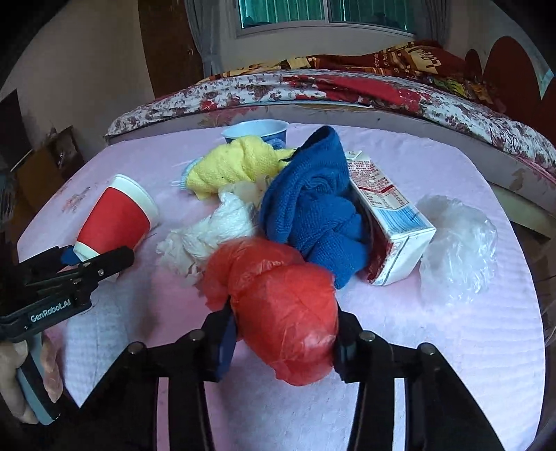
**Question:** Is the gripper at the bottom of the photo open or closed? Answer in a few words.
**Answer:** It looks open.

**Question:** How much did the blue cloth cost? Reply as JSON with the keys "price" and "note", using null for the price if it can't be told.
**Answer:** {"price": null, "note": "The photo doesn't show what the blue cloth cost."}

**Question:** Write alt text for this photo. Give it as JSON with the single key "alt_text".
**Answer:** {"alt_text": "A pile of cloths, plastic bags and a carton on a pale table, with black gripper parts in the foreground and a red and white cup to the left."}

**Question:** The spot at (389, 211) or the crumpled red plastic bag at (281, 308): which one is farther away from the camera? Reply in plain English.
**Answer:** The spot at (389, 211) is farther.

